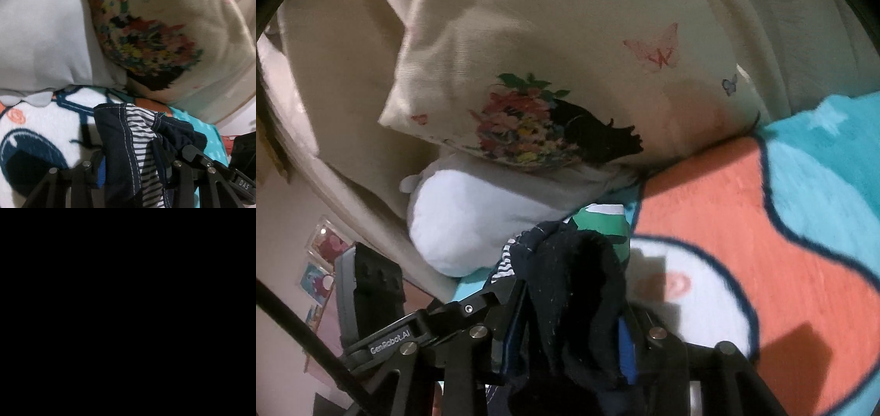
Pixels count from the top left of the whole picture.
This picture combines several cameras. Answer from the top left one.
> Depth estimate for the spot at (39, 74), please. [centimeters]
around 10.9 cm
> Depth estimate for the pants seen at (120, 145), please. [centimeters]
around 9.8 cm
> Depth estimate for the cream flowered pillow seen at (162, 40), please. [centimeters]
around 13.0 cm
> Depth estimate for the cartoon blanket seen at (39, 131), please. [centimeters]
around 11.7 cm
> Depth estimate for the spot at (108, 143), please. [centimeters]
around 10.1 cm
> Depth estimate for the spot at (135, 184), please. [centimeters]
around 7.8 cm
